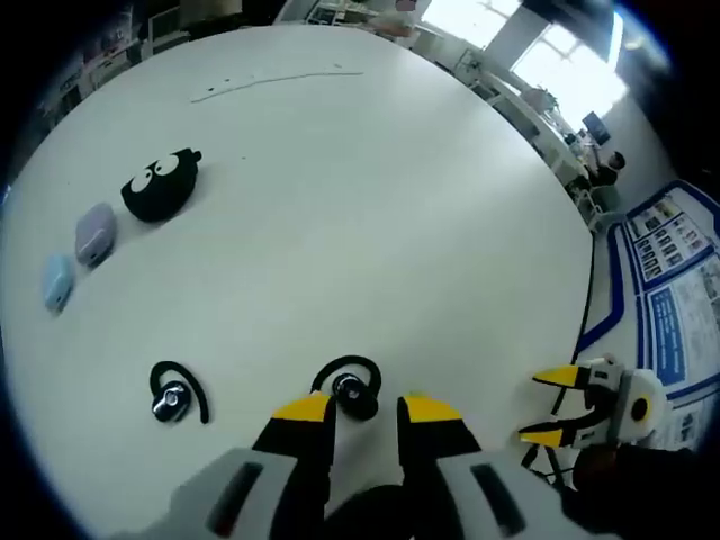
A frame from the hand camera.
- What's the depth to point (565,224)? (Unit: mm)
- Maybe 355 millimetres.
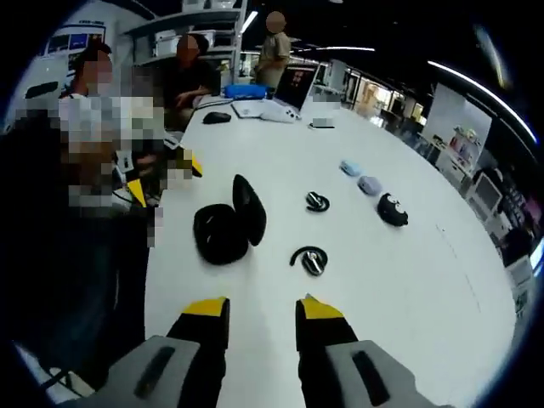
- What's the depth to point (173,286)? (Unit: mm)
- Maybe 172 millimetres.
